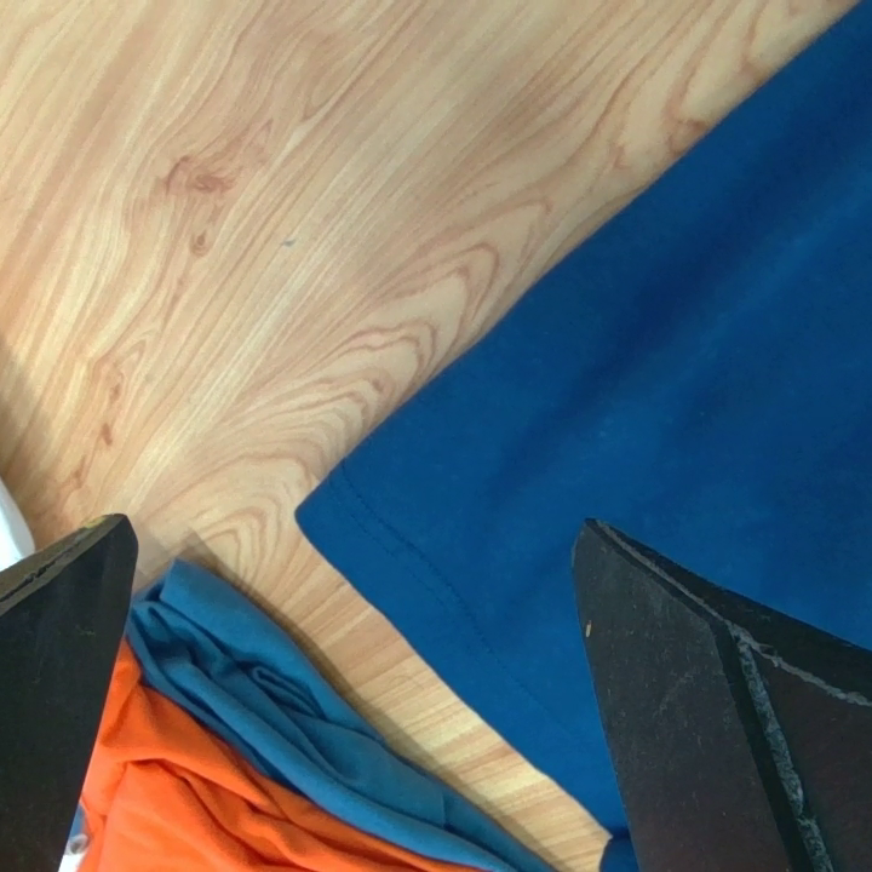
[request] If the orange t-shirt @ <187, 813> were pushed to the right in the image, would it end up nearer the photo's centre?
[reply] yes
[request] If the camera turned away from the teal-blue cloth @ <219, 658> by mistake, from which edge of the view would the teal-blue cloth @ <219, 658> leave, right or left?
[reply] left
